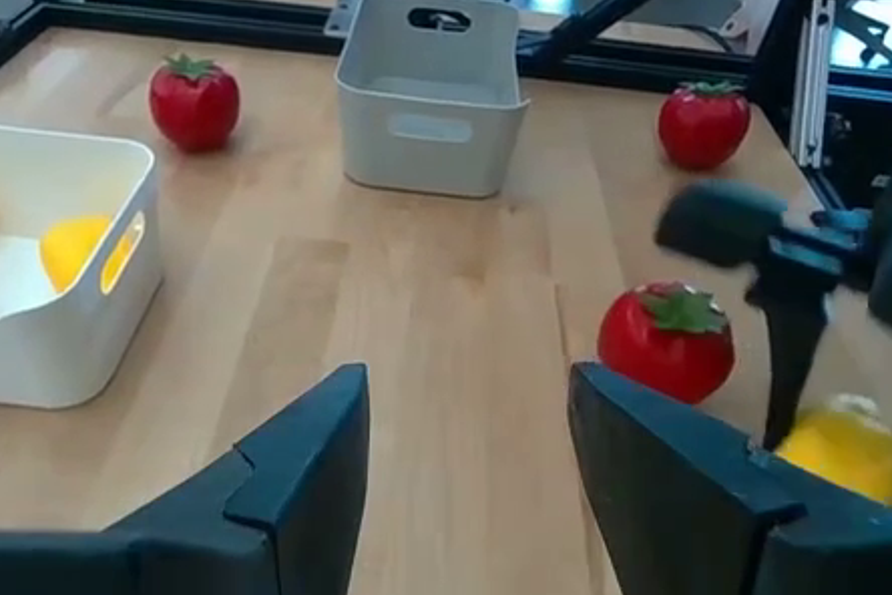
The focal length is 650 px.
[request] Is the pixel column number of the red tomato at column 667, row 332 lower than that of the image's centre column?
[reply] no
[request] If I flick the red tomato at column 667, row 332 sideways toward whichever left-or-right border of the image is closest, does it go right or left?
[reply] right
